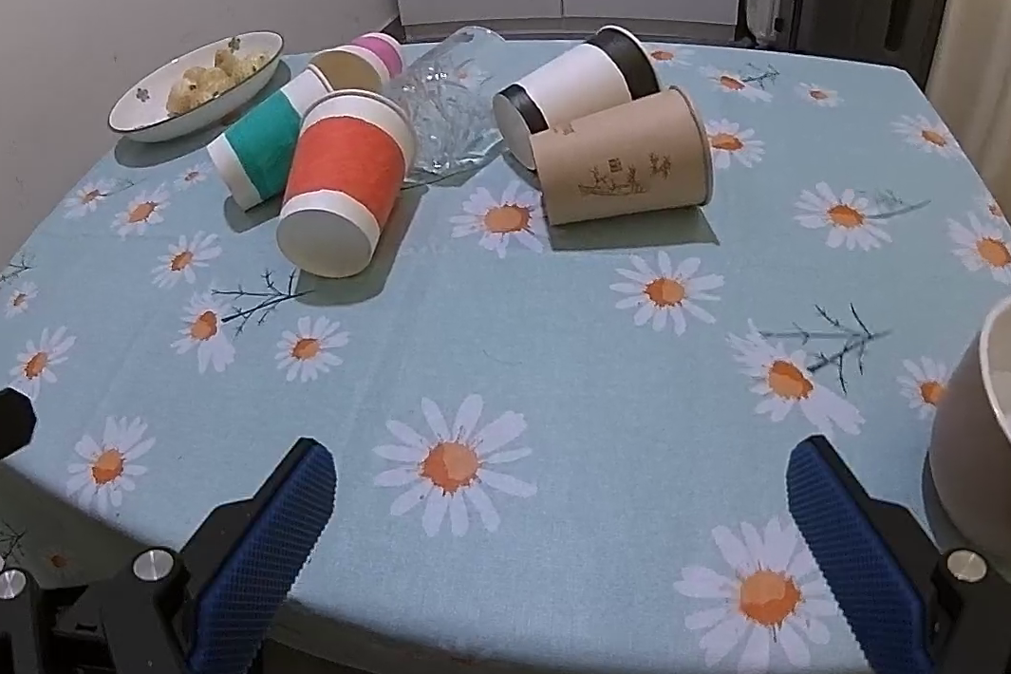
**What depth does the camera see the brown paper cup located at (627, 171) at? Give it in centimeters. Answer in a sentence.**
From the viewpoint of this photo, the brown paper cup located at (627, 171) is 28.9 centimeters away.

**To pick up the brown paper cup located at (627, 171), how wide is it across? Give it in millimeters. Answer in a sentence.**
The brown paper cup located at (627, 171) has a width of 57 millimeters.

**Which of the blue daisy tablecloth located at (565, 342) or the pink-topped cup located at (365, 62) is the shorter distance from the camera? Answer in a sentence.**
Looking at the blue daisy tablecloth located at (565, 342) and the pink-topped cup located at (365, 62), the camera sits closer to the blue daisy tablecloth.

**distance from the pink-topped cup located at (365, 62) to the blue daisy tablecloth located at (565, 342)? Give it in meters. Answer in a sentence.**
The real-world distance between the pink-topped cup located at (365, 62) and the blue daisy tablecloth located at (565, 342) is approximately 0.249 meters.

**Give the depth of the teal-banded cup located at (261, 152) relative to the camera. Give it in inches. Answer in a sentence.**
From where the picture was taken, the teal-banded cup located at (261, 152) is about 13.0 inches away.

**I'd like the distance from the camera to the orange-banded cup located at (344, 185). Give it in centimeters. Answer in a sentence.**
The orange-banded cup located at (344, 185) appears at a camera distance of 27.8 centimeters.

